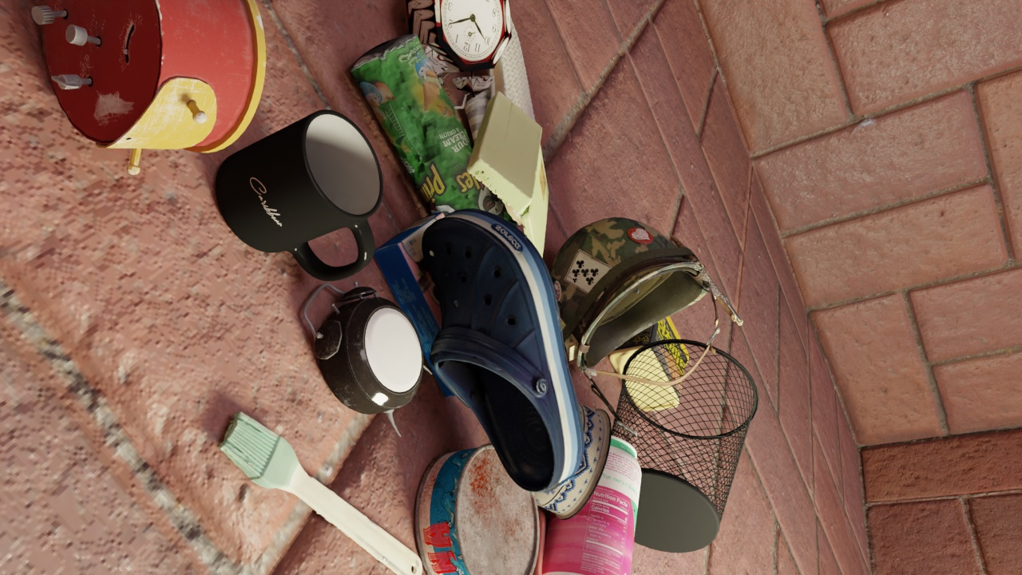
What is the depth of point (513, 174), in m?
0.714
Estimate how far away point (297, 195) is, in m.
0.486
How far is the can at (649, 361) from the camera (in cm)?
107.5
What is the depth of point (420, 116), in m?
0.669
